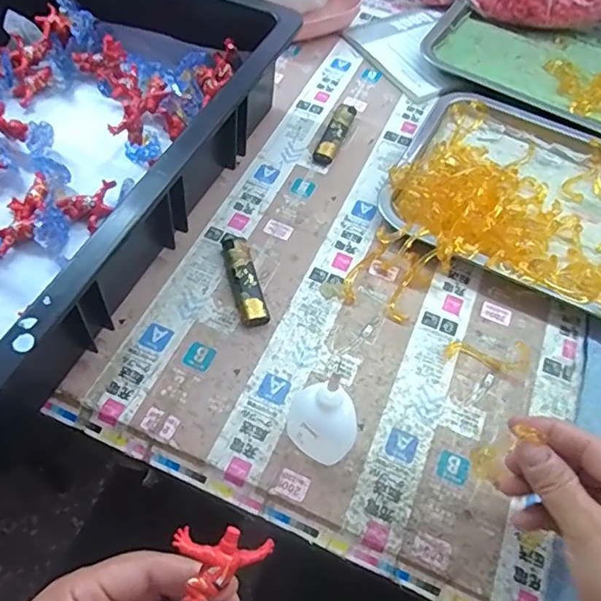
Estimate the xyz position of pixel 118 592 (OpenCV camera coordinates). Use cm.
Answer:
(-9.2, 14.8, 28.0)

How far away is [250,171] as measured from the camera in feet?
1.660

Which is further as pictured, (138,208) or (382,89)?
(382,89)

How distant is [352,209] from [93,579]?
13.50 inches

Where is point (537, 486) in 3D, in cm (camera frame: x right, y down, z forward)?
(13.0, 10.2, 30.3)

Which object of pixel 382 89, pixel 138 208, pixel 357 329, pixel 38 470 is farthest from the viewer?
pixel 38 470

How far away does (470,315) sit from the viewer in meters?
0.439

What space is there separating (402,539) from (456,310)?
7.14 inches

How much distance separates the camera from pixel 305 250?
1.519 ft

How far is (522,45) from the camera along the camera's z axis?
637 millimetres

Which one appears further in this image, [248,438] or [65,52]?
[65,52]

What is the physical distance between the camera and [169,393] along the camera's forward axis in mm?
386

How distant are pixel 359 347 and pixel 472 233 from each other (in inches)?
5.02

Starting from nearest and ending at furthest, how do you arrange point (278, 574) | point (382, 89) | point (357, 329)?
point (357, 329), point (278, 574), point (382, 89)

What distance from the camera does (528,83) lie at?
1.978 feet

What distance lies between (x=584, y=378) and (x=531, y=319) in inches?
2.32

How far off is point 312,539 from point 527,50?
1.895 feet

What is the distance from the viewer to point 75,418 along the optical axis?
379 millimetres

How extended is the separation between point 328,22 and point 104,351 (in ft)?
1.490

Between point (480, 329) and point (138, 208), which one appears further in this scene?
point (480, 329)

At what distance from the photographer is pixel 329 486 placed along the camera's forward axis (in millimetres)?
359

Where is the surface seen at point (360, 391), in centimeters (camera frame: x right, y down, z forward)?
(4.3, 6.5, 39.8)

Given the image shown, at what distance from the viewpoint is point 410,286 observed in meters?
0.448
